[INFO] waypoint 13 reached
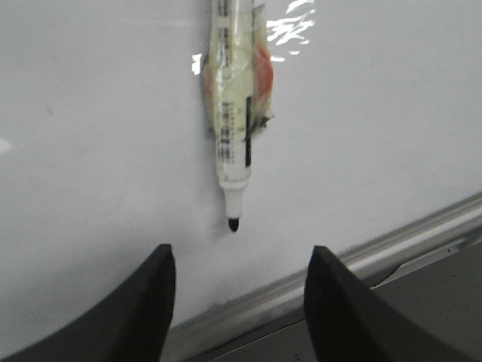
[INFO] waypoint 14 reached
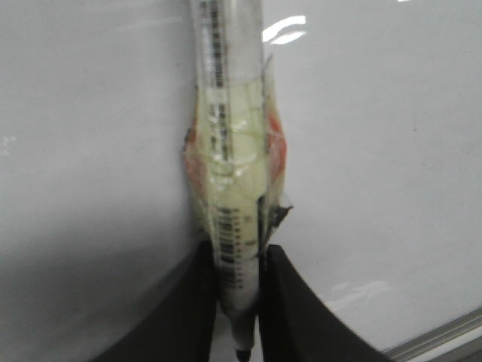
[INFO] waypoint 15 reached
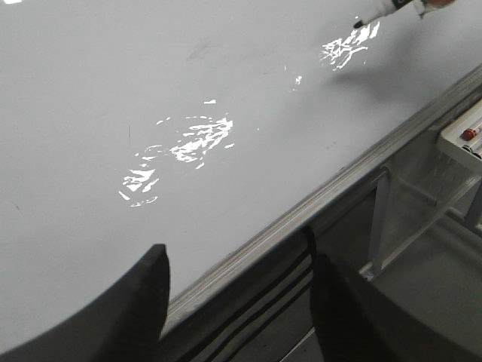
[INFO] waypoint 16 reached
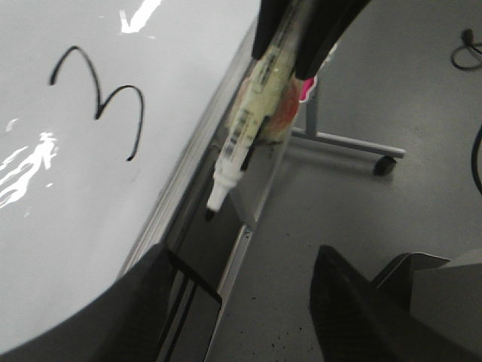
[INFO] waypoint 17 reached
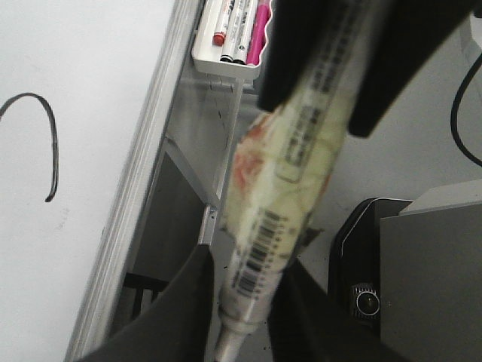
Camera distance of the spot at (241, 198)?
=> roughly 9.4 cm
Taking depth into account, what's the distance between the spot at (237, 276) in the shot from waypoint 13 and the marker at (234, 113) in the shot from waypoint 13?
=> roughly 9.5 cm
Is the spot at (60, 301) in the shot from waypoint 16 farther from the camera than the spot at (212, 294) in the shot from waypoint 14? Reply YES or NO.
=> YES
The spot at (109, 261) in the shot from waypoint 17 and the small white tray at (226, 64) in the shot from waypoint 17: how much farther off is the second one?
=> roughly 21.5 cm
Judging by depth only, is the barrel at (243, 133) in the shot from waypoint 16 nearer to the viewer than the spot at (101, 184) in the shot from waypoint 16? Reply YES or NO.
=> YES
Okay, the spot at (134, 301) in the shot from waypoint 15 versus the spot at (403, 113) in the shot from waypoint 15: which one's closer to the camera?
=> the spot at (134, 301) in the shot from waypoint 15
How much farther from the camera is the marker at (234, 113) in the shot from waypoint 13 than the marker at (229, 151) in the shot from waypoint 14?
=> 5.6 cm
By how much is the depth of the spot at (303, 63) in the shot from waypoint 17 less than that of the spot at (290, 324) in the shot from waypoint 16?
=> 93.1 cm
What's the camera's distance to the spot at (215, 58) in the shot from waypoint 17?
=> roughly 45.0 cm
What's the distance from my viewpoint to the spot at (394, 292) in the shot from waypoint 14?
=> roughly 14.9 cm
